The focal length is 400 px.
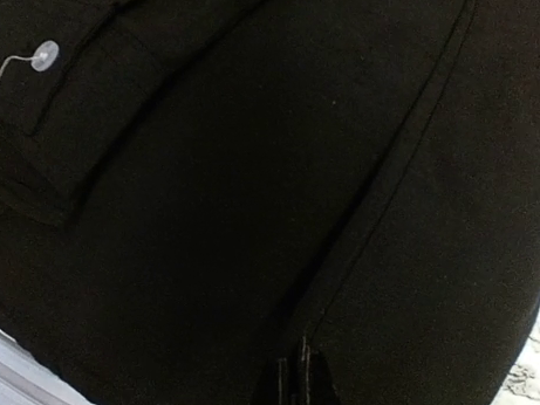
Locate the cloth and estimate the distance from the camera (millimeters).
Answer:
[265,187], 132 millimeters

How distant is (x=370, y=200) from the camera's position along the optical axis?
0.133 metres

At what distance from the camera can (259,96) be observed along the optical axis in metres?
0.131

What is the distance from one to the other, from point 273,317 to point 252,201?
3.9cm

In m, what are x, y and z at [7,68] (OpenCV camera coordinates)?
(-0.095, -0.046, 0.118)

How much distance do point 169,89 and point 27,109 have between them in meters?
0.050

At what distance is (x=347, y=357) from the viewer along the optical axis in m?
0.134

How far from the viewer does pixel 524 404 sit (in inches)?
5.92

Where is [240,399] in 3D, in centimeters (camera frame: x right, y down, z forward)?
(-1.1, 7.1, 13.4)

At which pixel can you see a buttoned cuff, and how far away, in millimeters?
[45,55], 118 millimeters

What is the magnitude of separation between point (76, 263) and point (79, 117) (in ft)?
0.164

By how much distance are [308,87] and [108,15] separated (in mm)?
74

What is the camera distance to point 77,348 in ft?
0.423

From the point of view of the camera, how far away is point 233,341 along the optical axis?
13.2 cm

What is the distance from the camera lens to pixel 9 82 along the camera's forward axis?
118 millimetres

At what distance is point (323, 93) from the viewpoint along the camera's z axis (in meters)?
0.132
